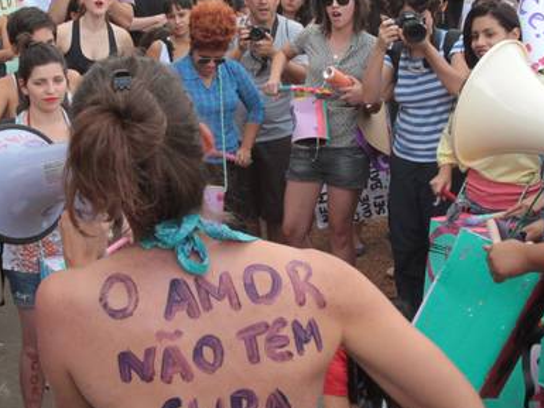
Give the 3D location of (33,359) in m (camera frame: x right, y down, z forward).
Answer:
(-1.08, 0.70, 4.04)

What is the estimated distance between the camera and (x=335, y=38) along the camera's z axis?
550 cm

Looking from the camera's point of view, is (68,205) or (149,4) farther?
(149,4)

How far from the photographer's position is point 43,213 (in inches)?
108

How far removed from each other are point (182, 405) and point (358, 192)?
13.1 ft

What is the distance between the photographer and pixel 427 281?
4.76 m

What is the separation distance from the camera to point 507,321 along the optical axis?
326cm

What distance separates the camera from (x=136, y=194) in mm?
1538

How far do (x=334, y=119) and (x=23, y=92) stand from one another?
1772mm

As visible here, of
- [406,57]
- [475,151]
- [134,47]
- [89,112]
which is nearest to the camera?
[89,112]

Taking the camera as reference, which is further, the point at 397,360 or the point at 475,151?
the point at 475,151

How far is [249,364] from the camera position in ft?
5.16

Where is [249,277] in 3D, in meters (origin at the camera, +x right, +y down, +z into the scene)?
(-0.04, 0.13, 1.59)

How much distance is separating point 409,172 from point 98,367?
3621 mm

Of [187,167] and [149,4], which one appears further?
[149,4]

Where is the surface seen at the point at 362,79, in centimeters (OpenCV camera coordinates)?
(52, -72, 533)

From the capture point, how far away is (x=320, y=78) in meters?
5.39

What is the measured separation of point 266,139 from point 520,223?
2624mm

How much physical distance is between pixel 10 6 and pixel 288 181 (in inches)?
175

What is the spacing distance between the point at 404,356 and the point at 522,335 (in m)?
1.83

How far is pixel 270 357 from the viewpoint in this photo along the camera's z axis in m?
1.58

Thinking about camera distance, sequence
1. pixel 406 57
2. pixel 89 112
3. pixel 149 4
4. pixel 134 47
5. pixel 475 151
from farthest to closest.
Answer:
pixel 149 4 > pixel 134 47 > pixel 406 57 > pixel 475 151 > pixel 89 112

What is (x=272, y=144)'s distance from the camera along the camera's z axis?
227 inches
